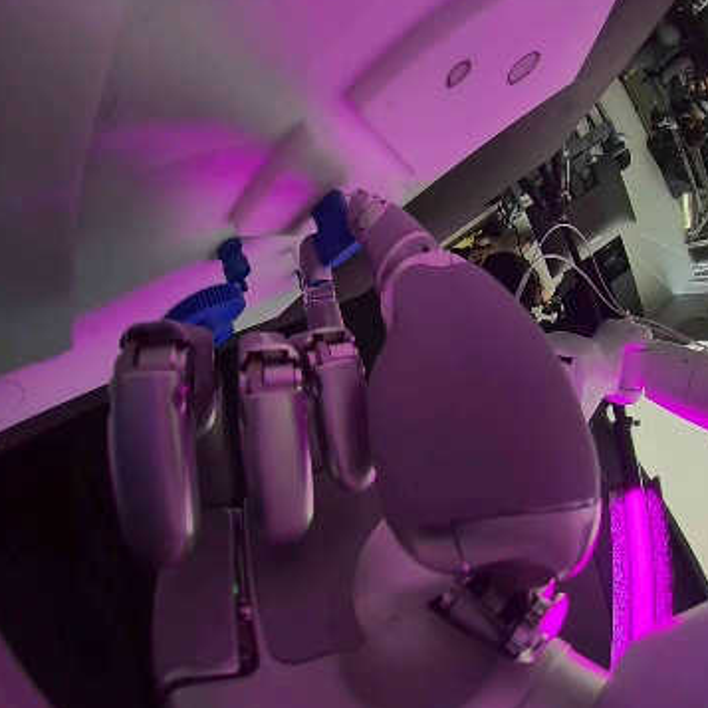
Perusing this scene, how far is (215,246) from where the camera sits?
0.119 m

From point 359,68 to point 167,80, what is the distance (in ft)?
0.197

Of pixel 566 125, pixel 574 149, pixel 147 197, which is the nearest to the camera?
pixel 147 197

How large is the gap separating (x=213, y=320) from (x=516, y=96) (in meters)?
0.227

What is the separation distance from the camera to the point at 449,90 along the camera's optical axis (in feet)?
0.281

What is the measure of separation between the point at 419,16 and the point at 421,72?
0.057 ft

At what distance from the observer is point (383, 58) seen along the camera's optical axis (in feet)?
0.218

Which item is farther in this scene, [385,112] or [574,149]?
[574,149]

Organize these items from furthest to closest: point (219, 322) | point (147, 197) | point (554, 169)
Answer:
point (554, 169), point (219, 322), point (147, 197)

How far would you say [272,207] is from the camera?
10.5cm

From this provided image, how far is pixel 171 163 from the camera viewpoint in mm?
61

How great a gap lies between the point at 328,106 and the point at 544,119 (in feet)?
0.966

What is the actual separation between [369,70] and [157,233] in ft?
0.302

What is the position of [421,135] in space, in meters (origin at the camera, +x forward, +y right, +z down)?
(0.113, 0.033, -0.088)

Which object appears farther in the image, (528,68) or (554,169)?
(554,169)

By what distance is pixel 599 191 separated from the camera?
848 mm

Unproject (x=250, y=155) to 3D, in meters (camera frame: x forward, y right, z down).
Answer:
(0.080, -0.038, -0.055)

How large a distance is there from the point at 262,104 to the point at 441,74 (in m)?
0.068

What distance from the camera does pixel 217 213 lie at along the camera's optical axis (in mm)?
97

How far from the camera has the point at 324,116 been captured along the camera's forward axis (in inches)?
3.15

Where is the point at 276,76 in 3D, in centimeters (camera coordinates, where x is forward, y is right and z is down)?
(5.7, -2.4, -6.2)

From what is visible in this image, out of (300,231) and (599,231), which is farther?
(599,231)

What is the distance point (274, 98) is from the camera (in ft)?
0.208
